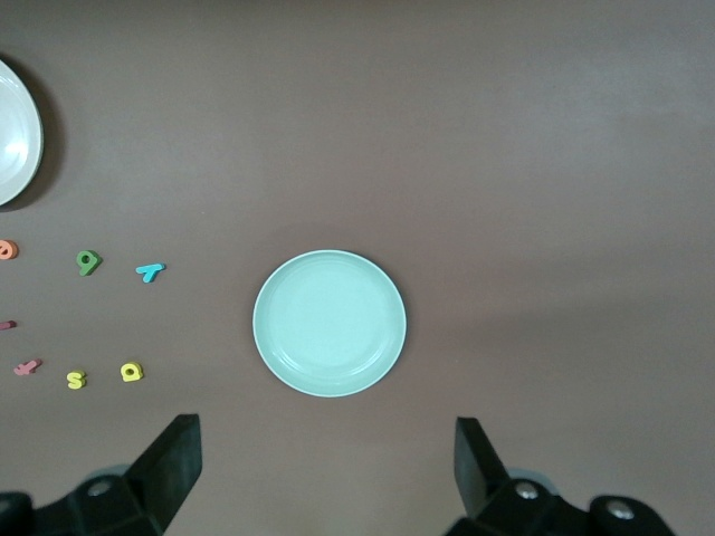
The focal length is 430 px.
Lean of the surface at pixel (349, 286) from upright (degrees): 87
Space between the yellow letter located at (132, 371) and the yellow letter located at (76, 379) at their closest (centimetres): 5.1
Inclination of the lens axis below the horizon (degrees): 81
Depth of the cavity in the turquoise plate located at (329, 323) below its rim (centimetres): 1.8
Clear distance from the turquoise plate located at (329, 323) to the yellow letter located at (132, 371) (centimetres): 17.1
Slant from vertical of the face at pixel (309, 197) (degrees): 90
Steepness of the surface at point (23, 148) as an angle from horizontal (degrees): 11
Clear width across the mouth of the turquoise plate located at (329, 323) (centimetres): 18.7
